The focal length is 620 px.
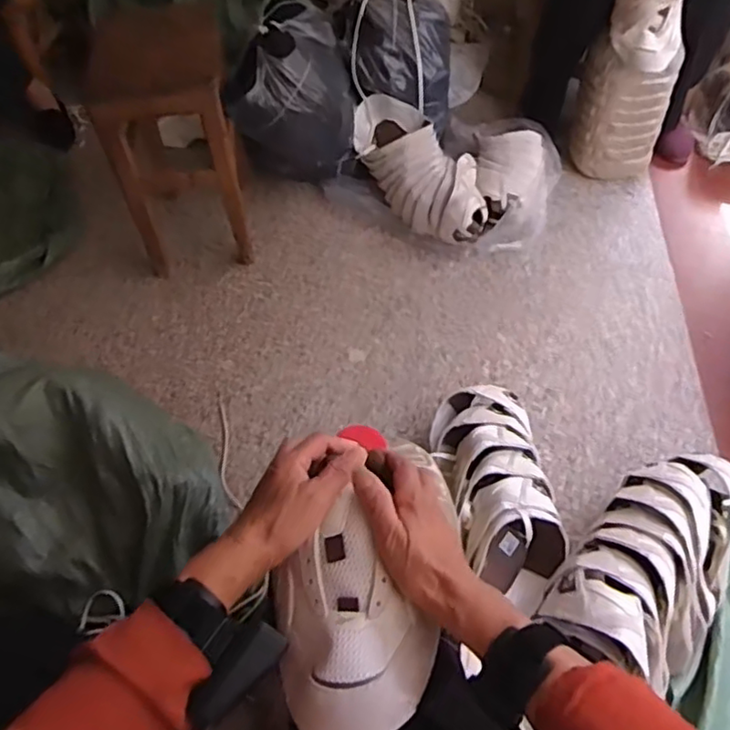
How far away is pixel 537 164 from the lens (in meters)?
1.339

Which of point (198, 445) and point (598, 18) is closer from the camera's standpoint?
point (198, 445)

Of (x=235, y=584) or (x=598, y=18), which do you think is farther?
(x=598, y=18)

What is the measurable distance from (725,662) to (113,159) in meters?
1.206

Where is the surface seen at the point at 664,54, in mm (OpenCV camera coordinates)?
(605, -627, 1263)

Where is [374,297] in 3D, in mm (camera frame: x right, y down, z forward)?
(20, -141, 1303)

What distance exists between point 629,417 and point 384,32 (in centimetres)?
94.9

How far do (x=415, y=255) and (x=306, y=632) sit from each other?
40.40 inches

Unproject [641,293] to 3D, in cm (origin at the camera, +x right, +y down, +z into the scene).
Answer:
(55.5, -14.4, 125.1)

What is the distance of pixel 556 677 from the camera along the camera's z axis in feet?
1.243

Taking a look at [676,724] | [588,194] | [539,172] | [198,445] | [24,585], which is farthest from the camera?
[588,194]

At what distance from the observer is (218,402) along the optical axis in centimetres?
111.8

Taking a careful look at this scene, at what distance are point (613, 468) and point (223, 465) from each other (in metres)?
0.649

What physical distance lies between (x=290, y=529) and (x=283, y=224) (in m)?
1.069

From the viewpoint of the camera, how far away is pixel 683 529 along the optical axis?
32.24 inches

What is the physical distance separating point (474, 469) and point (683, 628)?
33.0 centimetres

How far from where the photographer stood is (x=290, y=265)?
4.362 ft

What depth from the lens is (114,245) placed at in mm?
1281

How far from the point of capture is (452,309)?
4.161ft

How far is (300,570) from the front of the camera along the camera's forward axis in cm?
46.8

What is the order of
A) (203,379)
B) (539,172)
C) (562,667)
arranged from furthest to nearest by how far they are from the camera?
1. (539,172)
2. (203,379)
3. (562,667)

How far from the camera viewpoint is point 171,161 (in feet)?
4.572

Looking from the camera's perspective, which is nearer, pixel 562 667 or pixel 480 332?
pixel 562 667
